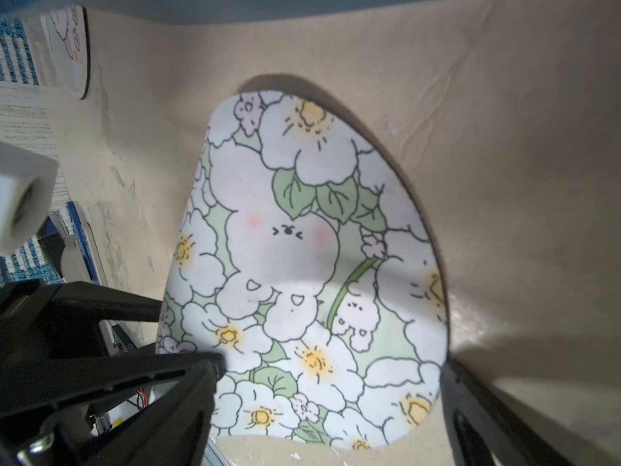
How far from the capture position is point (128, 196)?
0.288 m

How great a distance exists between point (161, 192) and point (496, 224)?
0.779ft

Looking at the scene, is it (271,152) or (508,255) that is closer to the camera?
(508,255)

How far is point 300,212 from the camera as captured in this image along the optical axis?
111 mm

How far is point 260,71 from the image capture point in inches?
4.68

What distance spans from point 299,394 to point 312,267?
0.070 metres

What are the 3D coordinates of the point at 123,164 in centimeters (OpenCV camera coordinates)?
(-18.3, -6.3, 27.2)

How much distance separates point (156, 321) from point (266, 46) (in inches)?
5.99

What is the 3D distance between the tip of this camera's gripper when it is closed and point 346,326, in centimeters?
2.3

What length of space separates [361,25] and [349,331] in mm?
107

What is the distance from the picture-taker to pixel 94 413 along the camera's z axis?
0.134m

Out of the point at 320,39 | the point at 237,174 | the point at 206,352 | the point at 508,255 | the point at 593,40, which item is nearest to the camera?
the point at 593,40

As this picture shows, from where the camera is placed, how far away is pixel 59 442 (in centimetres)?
11.5

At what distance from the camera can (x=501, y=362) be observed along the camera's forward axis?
0.081 m

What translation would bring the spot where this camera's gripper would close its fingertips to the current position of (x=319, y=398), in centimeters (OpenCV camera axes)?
(-0.3, 2.8, 3.8)

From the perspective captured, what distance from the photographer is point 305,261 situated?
115mm

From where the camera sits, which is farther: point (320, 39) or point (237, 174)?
point (237, 174)

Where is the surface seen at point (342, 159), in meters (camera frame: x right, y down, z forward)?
(0.012, -0.026, 0.098)

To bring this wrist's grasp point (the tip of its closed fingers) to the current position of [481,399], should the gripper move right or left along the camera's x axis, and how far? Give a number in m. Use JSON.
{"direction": "right", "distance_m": 0.041}

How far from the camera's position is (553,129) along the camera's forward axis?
6.0cm

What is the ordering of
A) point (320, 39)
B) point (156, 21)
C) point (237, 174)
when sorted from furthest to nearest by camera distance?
point (156, 21) → point (237, 174) → point (320, 39)

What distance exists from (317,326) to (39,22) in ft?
1.583

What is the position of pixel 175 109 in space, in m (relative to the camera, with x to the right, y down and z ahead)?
(-0.087, -0.075, 0.177)

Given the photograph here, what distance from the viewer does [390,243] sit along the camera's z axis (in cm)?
9.4

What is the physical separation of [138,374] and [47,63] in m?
0.444

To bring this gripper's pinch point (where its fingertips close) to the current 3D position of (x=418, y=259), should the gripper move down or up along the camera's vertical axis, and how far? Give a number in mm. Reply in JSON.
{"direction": "up", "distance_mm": 41}

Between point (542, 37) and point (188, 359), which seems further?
point (188, 359)
